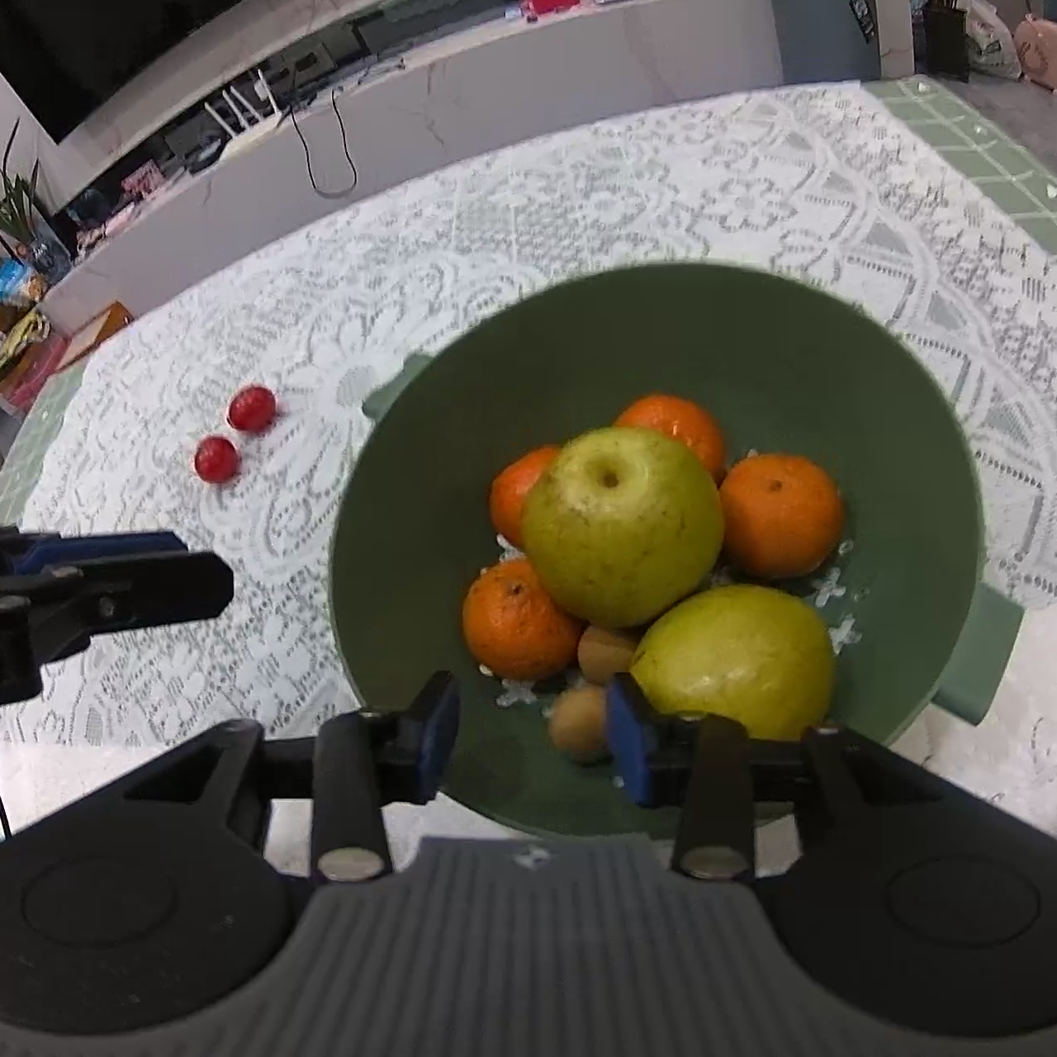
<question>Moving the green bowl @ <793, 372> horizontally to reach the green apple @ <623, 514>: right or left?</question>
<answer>left</answer>
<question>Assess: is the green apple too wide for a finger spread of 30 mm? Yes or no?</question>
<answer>Yes</answer>
